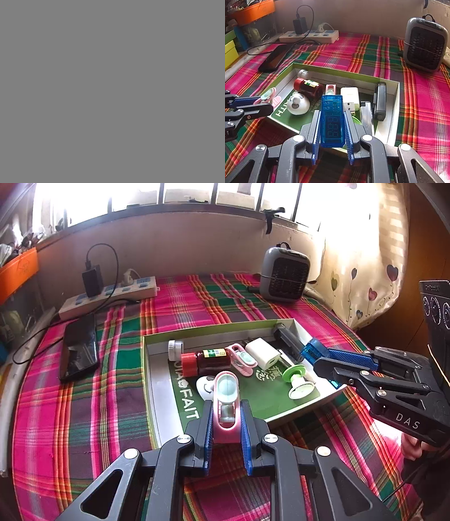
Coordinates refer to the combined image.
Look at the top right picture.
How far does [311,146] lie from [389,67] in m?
0.287

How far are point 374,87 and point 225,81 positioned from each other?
49.6 cm

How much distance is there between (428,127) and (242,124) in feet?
0.920

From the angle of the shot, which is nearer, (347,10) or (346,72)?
(346,72)

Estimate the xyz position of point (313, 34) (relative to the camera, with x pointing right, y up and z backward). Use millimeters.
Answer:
(-89, 212, -434)

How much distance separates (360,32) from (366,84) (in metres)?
0.324

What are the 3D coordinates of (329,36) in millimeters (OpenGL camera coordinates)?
(-26, 190, -407)

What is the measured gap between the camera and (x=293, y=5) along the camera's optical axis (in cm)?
47.0

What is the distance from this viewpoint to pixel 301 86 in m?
0.233

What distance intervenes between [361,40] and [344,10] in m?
0.147

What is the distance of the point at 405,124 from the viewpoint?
0.191 meters

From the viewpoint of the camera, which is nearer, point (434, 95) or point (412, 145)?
point (412, 145)

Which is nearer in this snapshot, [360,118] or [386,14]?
[360,118]

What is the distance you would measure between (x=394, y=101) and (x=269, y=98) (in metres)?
0.207

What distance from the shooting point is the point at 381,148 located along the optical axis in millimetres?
70

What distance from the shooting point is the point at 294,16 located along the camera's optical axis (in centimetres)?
50.9

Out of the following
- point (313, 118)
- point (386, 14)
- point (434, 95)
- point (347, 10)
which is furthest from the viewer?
point (347, 10)

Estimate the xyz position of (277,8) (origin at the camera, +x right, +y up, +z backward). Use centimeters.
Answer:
(-31.2, 43.0, -49.8)

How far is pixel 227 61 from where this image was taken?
15.61 inches

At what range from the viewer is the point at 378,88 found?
216mm

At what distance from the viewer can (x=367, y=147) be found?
0.244ft

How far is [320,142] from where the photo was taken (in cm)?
11.0

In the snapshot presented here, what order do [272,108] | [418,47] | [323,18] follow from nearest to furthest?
[272,108] < [418,47] < [323,18]
